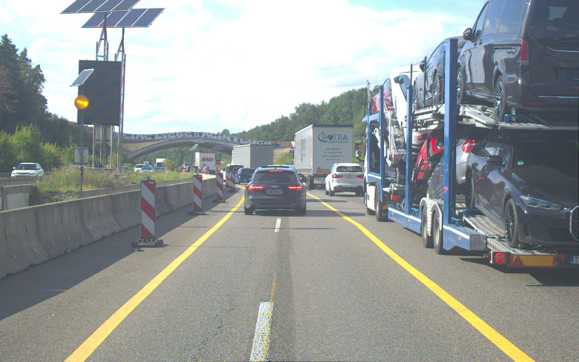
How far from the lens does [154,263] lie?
1569 cm

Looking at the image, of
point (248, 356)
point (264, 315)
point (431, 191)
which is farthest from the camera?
point (431, 191)

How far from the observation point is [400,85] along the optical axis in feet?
90.1

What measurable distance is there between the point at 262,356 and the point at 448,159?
12.3 meters

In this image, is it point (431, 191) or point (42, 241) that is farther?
point (431, 191)

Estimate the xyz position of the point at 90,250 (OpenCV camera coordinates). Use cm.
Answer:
(-340, 125, 1781)

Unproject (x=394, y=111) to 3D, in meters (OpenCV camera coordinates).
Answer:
(2.70, -1.65, 26.16)

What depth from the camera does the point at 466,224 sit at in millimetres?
15785

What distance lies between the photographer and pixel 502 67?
15838mm

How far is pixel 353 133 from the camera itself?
63.8 meters

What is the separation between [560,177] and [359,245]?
675cm

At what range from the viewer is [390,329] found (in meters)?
9.55

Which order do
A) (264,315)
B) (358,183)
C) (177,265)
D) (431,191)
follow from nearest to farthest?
(264,315) → (177,265) → (431,191) → (358,183)

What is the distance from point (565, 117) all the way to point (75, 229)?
8.38 metres

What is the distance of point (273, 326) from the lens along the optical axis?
31.5ft

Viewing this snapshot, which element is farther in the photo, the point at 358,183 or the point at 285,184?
the point at 358,183

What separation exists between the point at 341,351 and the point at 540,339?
77.0 inches

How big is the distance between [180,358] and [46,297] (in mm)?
3934

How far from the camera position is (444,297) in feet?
39.0

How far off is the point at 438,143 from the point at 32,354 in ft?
46.9

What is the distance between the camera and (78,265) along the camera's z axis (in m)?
15.1

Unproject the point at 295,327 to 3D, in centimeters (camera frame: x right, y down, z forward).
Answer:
(8, 138, 956)

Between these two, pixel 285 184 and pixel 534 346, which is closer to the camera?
pixel 534 346
